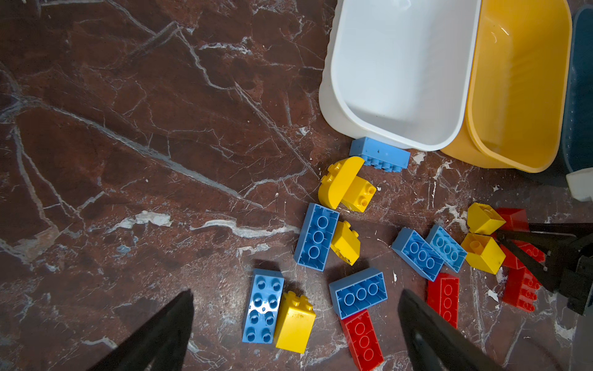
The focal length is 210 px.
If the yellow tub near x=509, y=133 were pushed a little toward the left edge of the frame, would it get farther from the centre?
No.
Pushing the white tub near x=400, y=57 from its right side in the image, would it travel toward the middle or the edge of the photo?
The middle.
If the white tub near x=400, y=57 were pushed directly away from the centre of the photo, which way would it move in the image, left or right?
Right.
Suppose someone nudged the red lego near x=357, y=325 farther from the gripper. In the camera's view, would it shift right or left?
Right.
